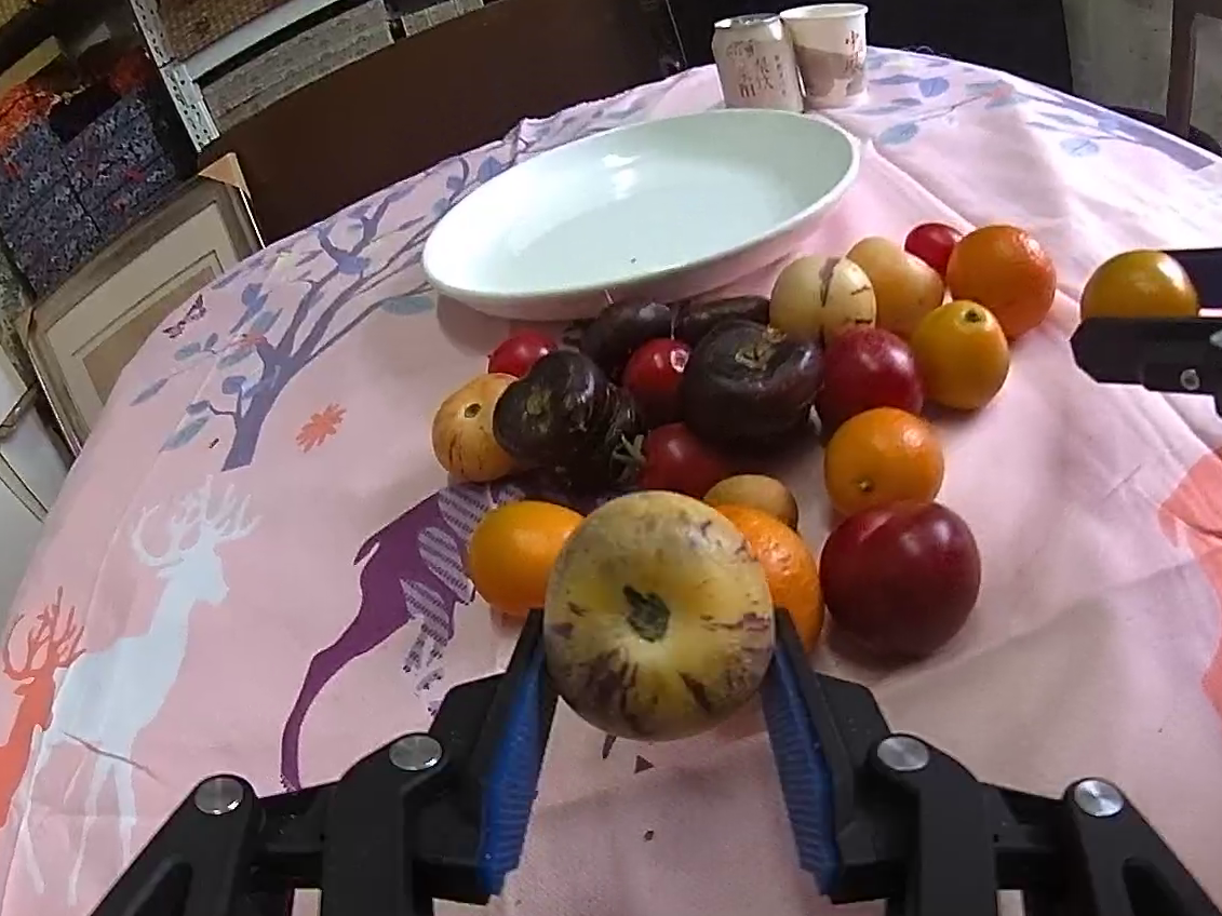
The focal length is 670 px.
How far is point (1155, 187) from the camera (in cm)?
28.7
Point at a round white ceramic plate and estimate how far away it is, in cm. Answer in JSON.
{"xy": [662, 210], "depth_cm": 38.5}
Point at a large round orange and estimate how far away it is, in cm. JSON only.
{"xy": [998, 268], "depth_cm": 22.1}
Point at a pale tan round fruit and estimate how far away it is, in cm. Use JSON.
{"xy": [656, 594], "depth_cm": 9.8}
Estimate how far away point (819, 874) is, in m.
0.066
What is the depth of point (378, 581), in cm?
23.0
